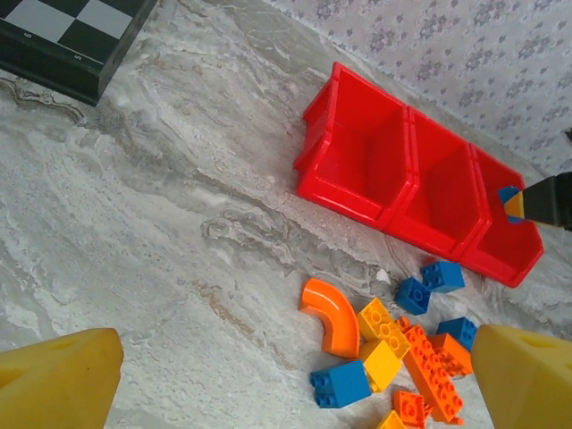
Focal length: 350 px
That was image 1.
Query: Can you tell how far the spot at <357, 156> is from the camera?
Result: 499 millimetres
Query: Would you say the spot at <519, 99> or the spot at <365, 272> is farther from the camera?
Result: the spot at <519, 99>
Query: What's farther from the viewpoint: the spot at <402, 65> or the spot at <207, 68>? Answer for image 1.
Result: the spot at <402, 65>
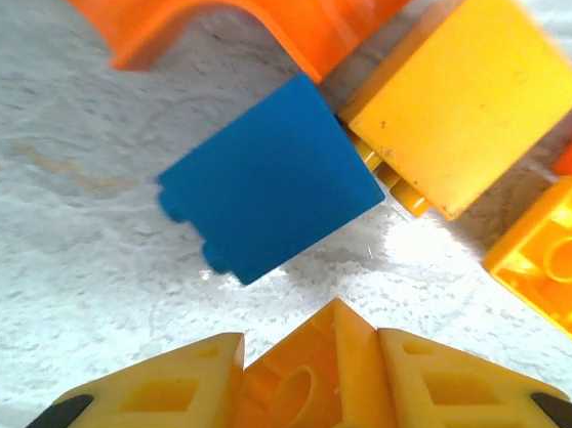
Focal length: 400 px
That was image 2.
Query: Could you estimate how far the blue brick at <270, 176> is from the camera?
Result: 84 millimetres
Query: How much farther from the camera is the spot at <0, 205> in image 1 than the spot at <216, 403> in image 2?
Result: 206 millimetres
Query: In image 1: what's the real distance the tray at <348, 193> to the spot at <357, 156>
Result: 122 millimetres
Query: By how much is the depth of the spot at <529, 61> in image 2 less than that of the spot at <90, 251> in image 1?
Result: 210 millimetres
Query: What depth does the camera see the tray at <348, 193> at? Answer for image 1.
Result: 395 millimetres
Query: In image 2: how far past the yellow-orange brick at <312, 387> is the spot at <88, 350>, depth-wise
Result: 62 millimetres
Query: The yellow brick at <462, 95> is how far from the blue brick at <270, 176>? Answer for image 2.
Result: 42 millimetres
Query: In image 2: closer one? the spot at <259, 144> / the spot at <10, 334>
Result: the spot at <259, 144>
